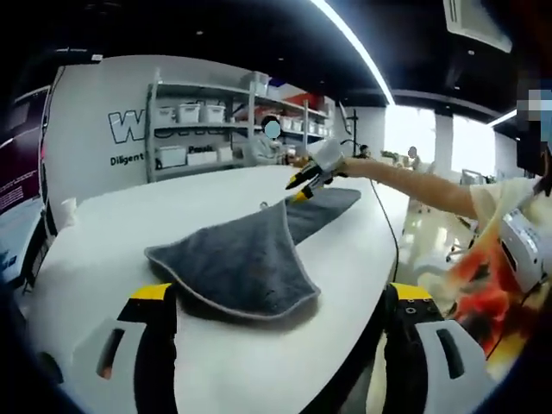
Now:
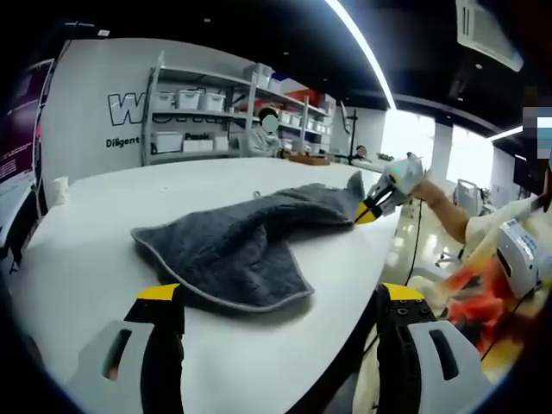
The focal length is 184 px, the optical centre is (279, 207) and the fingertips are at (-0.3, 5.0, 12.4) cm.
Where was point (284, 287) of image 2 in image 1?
[292, 293]
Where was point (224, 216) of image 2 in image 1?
[233, 229]
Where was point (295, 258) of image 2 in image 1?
[302, 263]
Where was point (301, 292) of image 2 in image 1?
[308, 295]
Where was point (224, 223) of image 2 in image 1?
[233, 236]
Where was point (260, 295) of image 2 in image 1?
[270, 303]
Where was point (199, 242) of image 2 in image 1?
[210, 257]
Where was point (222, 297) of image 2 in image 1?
[235, 307]
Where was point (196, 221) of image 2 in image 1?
[206, 236]
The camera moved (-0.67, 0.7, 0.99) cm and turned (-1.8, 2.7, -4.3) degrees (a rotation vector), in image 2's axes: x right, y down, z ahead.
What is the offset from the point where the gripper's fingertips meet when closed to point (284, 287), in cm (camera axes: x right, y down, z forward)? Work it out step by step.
In image 1: (292, 293)
Lens distortion: small
With the camera's turn undone = (292, 293) rotated by (1.8, -2.7, 4.3) degrees = (277, 286)
Shift in x = 277 − 284 = -7 px, too small to triangulate
Depth by eye ≈ 20.2 cm
Right of the camera ≈ 0.6 cm
Down from the camera ≈ 9.5 cm
Offset = (right, down, depth) − fingertips = (0.6, 9.5, 20.2) − (-0.3, 5.0, 12.4) = (0.9, 4.5, 7.8) cm
Between the fingers? no
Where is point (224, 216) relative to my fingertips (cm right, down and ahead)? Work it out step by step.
In image 1: (233, 229)
Lens distortion: small
With the camera's turn undone = (233, 229) rotated by (1.8, -2.7, 4.3) degrees = (223, 220)
Shift in y = 220 − 216 = 4 px, too small to triangulate
Depth by eye ≈ 36.6 cm
Right of the camera ≈ -11.3 cm
Down from the camera ≈ 1.8 cm
Offset = (right, down, depth) − fingertips = (-11.3, 1.8, 36.6) − (-0.3, 5.0, 12.4) = (-11.0, -3.2, 24.2) cm
Between the fingers? no
